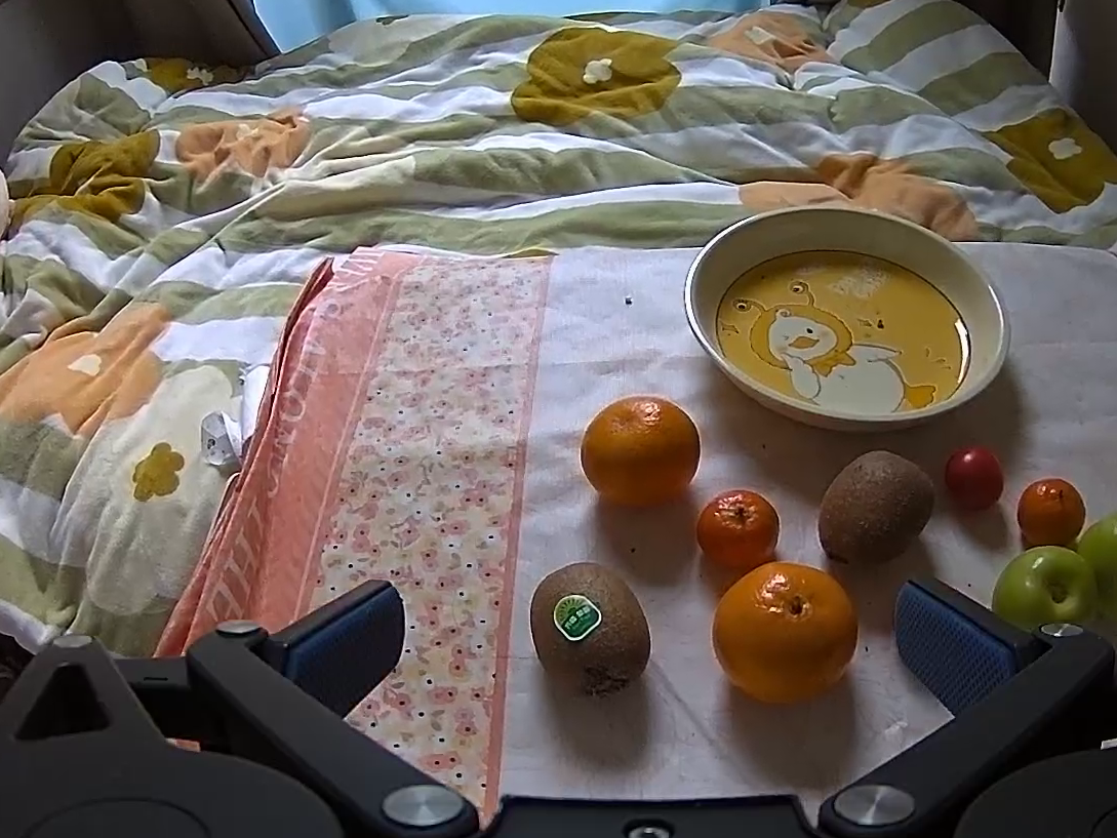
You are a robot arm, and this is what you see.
Input: If I'm looking through this camera, how far away is the large orange at (783, 629) (m)? Answer in a sentence.
Output: Relative to the camera, the large orange at (783, 629) sits at a depth of 0.296 meters.
Input: how wide is the large orange at (783, 629), more than 0.04 meters?
Output: yes
Input: Depth to the flowered quilt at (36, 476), please. (in m) Answer in a sentence.
Output: The distance between the lens and the flowered quilt is 0.637 meters.
Input: How far is the flowered quilt at (36, 476) away from the large orange at (783, 629) (m)? Answer in a sentence.
Output: As the crow flies, the flowered quilt at (36, 476) to the large orange at (783, 629) is 0.799 meters.
